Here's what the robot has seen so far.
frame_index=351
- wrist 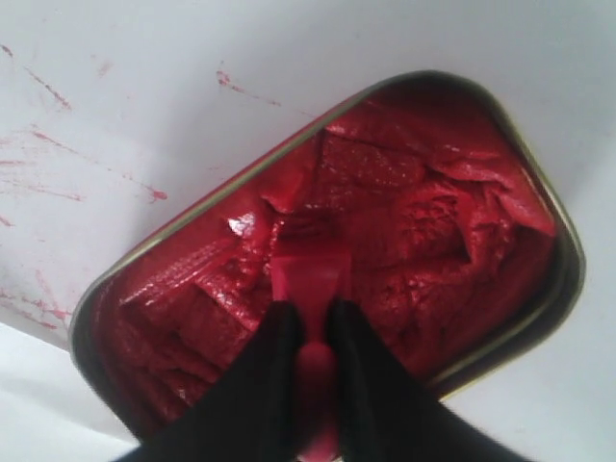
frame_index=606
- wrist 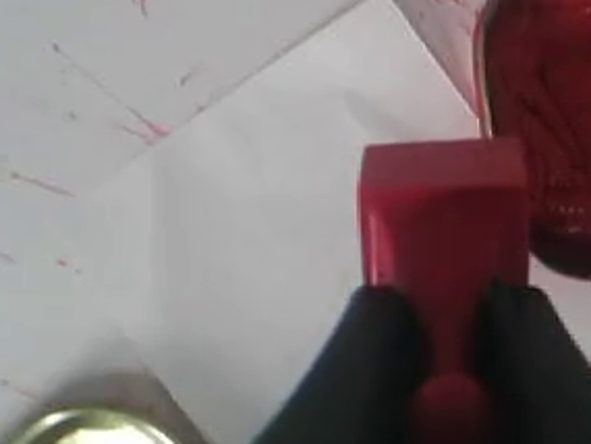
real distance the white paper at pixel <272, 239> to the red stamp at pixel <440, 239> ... 0.163 m
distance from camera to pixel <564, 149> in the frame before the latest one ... 0.120 m
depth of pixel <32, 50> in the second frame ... 0.267 m
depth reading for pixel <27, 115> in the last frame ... 0.270 m
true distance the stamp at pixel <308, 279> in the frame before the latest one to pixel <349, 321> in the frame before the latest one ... 0.014 m
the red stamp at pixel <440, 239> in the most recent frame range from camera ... 0.111 m
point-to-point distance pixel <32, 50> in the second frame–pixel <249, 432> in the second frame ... 0.114 m
